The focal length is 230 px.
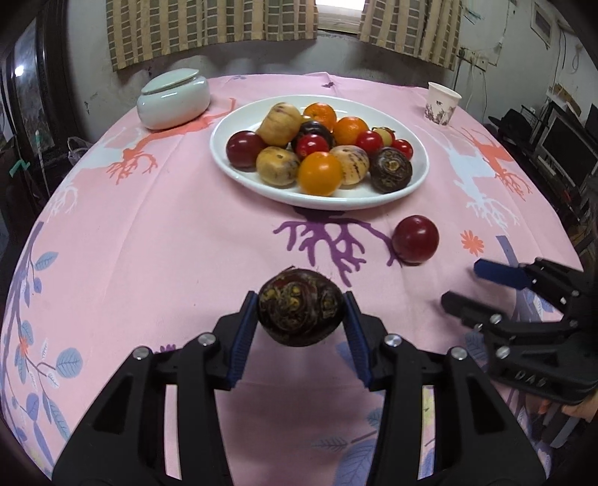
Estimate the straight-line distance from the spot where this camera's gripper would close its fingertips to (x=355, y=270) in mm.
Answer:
62

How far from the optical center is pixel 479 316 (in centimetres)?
10.4

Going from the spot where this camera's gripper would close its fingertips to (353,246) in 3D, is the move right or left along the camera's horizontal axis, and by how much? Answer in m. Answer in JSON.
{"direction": "right", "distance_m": 0.045}

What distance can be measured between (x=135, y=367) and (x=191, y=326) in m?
0.09

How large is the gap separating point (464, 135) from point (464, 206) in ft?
0.82

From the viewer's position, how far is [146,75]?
698 mm

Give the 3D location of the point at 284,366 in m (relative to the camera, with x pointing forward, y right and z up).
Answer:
(0.130, -0.009, -0.083)

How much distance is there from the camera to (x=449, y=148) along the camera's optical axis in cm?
30.8

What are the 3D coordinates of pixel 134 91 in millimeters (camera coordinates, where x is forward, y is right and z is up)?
(740, -815, 724)

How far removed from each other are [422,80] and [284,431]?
128.6 cm

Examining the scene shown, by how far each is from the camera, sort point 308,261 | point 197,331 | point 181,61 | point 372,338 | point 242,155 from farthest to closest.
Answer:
point 181,61
point 242,155
point 308,261
point 197,331
point 372,338

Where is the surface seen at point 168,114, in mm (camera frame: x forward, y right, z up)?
(287, -209, 198)

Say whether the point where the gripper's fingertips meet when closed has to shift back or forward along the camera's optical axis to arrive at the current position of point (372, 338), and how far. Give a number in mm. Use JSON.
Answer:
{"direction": "back", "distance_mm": 52}

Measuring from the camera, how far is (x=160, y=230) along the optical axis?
0.18m

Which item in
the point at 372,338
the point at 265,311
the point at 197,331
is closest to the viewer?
the point at 372,338

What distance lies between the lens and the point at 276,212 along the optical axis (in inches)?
8.05

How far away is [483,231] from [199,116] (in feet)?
1.52

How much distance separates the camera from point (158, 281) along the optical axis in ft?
0.51

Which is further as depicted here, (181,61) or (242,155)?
(181,61)

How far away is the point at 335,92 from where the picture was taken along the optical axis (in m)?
0.39

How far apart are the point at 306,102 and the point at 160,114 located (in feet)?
0.78

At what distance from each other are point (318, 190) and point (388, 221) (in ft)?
0.24

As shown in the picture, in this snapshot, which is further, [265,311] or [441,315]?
[441,315]

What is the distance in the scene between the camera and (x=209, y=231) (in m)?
0.19

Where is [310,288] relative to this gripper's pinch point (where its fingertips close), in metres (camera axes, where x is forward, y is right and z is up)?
(-0.024, 0.006, 0.011)

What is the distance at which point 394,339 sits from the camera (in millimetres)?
73

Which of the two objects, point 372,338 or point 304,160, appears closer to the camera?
point 372,338
